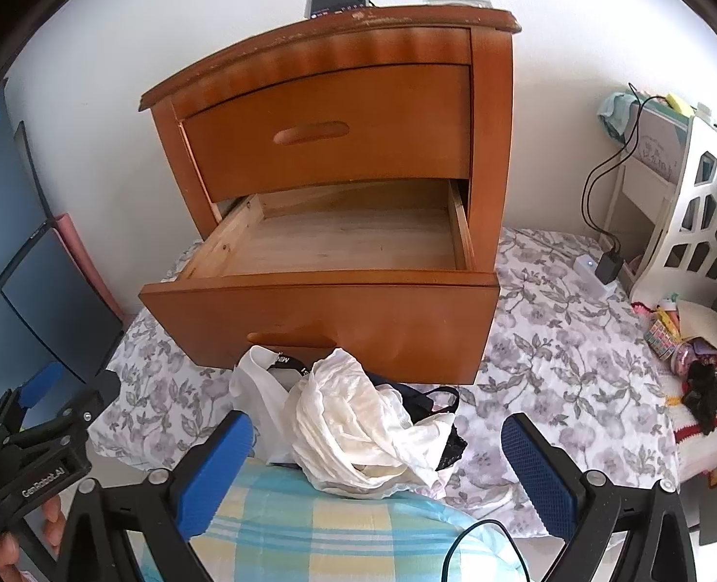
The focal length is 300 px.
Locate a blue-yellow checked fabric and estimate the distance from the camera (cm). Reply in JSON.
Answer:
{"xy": [330, 542], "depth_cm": 17.3}

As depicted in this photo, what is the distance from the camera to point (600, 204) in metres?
0.602

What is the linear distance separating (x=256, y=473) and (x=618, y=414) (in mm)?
542

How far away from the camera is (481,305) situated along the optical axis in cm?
22.1

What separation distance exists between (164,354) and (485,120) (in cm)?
74.9

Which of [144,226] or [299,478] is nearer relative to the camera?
[299,478]

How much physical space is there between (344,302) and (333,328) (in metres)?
0.037

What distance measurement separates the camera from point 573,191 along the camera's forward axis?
0.612 metres

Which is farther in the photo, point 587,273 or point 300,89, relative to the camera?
point 587,273

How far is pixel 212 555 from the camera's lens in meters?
0.147

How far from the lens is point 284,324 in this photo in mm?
279

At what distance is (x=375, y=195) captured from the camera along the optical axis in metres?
0.500

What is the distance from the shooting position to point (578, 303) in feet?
1.645

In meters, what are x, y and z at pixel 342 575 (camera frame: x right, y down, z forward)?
(-0.016, 0.209, 0.145)

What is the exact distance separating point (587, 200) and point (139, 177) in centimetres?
144.4

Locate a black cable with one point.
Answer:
[445,572]

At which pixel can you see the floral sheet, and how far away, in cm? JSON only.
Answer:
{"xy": [563, 352], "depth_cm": 43.0}

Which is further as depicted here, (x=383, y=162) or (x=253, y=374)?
(x=383, y=162)

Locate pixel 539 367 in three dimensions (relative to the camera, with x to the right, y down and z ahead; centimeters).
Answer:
(30.3, 12.1, 42.2)

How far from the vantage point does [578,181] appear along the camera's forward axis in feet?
1.936
